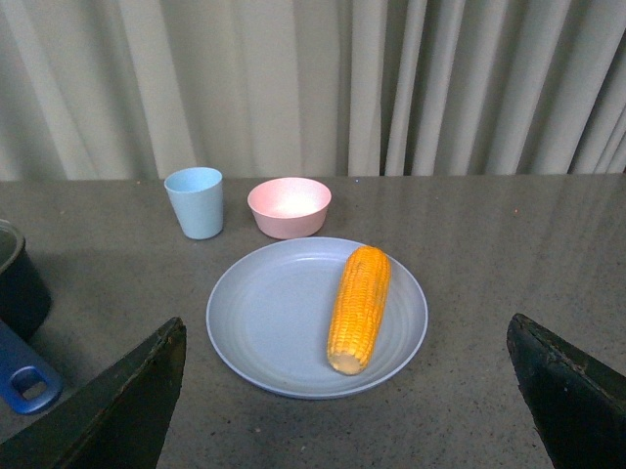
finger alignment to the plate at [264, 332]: Left by 6 centimetres, then down by 21 centimetres
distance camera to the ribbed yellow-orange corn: 37 centimetres
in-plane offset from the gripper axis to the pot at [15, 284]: Left by 30 centimetres, then down by 16 centimetres
